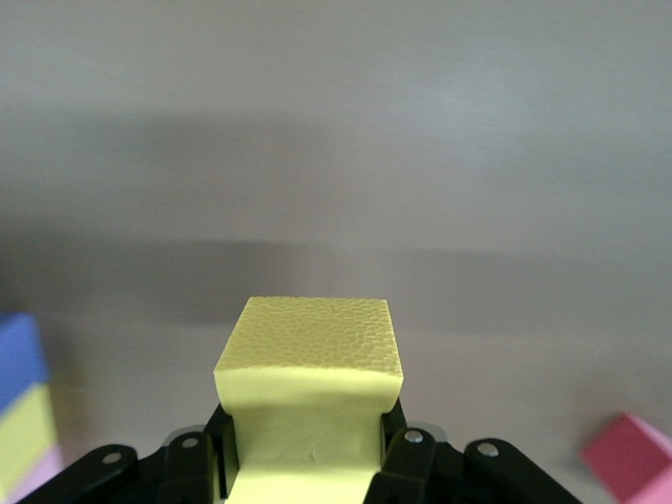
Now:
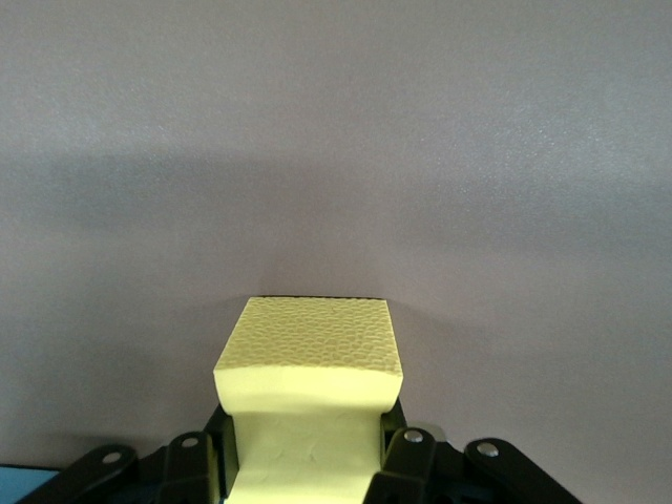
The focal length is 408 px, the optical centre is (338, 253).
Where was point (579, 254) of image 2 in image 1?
[130, 212]
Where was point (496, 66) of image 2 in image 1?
[48, 98]
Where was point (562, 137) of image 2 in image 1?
[100, 140]
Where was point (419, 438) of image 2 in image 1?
on the gripper
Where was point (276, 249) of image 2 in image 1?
out of view
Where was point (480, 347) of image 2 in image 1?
[86, 269]
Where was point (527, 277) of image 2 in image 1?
[103, 226]
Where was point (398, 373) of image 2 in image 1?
moved
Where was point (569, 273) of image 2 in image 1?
[128, 223]
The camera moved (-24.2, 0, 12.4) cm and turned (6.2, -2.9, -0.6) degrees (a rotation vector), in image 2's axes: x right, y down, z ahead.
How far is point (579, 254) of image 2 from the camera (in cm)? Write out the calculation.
In image 1: (130, 212)
Lens distortion: small
Without the rotation = (130, 212) rotated by (-6.2, 2.9, 0.6) degrees = (157, 255)
Disparity in x = 157 - 579 = -422 px
Pixels from centre = 157 - 338 = -181 px
Depth = (focal length * move right - pixels from centre * move ahead) / disparity = (408 * (-24.2) - (-181) * 12.4) / (-422) = (-9873.6 - (-2244.4)) / (-422) = -7629.2 / (-422) = 18.1 cm
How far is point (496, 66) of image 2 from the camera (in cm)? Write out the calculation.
In image 1: (48, 98)
Lens distortion: small
Without the rotation = (48, 98) rotated by (-6.2, 2.9, 0.6) degrees = (88, 148)
Disparity in x = 88 - 496 = -408 px
Pixels from centre = 88 - 338 = -250 px
Depth = (focal length * move right - pixels from centre * move ahead) / disparity = (408 * (-24.2) - (-250) * 12.4) / (-408) = (-9873.6 - (-3100)) / (-408) = -6773.6 / (-408) = 16.6 cm
